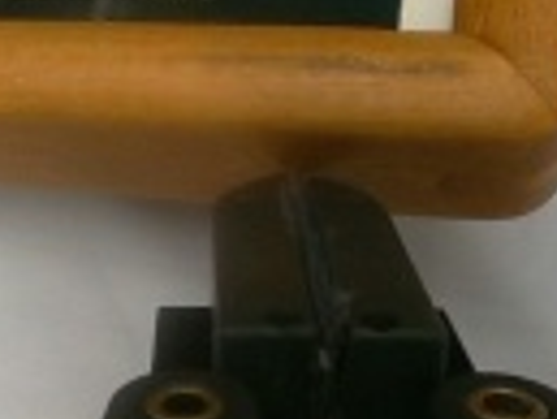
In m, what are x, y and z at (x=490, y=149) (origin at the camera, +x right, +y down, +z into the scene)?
(0.022, -0.006, 0.101)

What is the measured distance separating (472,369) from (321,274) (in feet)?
0.054

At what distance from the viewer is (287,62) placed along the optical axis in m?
0.102

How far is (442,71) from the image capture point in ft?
0.326

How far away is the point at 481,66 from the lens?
99 millimetres

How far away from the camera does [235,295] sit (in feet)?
0.261

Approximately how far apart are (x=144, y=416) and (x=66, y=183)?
0.192 feet

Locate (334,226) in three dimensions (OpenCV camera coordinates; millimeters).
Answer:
(5, 2, 87)

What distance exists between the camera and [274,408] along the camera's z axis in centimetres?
7.7

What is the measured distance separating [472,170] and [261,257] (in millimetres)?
26

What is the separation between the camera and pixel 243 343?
0.075 meters

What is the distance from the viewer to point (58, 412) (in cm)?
13.4

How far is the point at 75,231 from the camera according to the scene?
0.146m

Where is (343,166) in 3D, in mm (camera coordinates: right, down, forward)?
(6, -4, 91)

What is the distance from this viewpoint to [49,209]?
0.147m

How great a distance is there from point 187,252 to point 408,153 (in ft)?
0.207
